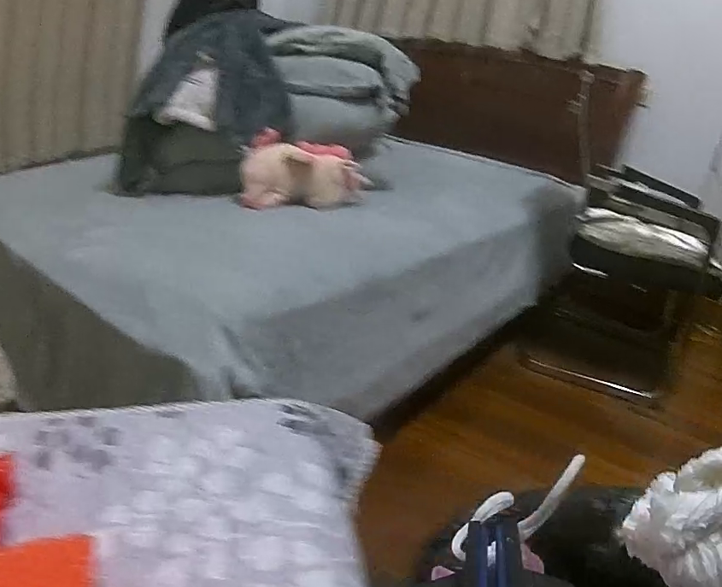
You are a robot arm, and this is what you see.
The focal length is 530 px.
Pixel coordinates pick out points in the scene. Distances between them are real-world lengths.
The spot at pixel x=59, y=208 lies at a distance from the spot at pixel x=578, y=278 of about 1.9 meters.
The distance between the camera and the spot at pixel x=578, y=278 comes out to 2.0 meters.
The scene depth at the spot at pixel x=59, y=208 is 1.3 meters.
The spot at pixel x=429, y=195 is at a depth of 1.5 meters.
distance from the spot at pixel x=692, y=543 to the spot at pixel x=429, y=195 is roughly 1.4 meters
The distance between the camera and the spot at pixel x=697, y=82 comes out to 1.8 meters.
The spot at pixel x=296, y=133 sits 1.4 meters from the camera.
